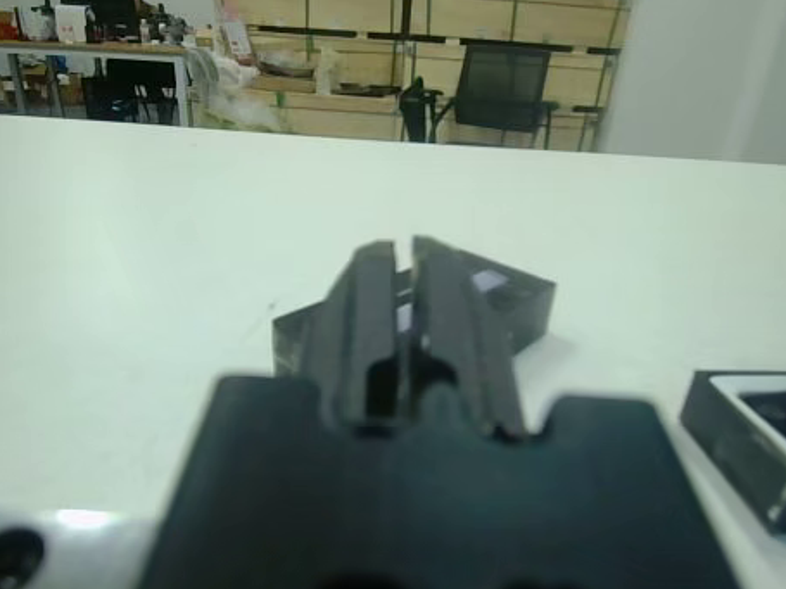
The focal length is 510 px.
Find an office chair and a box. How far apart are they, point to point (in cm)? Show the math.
Office chair: pixel (500, 88), depth: about 228.2 cm
Box: pixel (778, 470), depth: about 13.7 cm
Gap in the image plane: about 101.2 cm
Depth gap = 228.2 - 13.7 = 214.5 cm
Straight-line distance = sqrt(gap in the image plane^2 + depth gap^2) = sqrt(101.2^2 + 214.5^2) = 237.2 cm
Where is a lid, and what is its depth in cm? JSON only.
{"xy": [510, 297], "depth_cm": 21.0}
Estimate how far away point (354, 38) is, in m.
2.542
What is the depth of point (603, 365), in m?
0.213
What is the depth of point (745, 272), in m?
0.318
